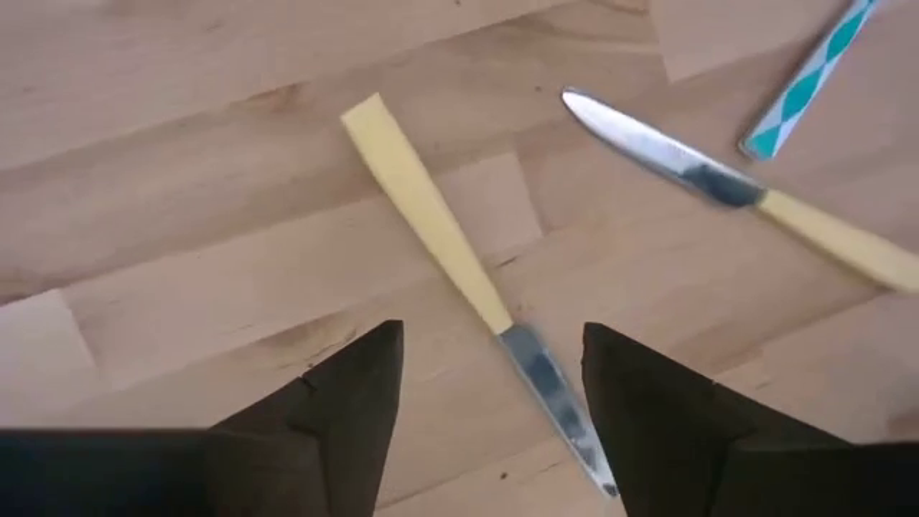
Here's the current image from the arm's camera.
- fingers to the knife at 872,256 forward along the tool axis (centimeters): 12.5
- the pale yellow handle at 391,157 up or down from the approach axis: up
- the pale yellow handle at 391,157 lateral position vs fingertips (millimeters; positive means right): -36
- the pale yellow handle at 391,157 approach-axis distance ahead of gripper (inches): 3.5
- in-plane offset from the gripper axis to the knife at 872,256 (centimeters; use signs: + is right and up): (20.2, -2.4)
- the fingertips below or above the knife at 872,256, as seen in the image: below
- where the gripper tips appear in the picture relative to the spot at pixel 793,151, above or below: below
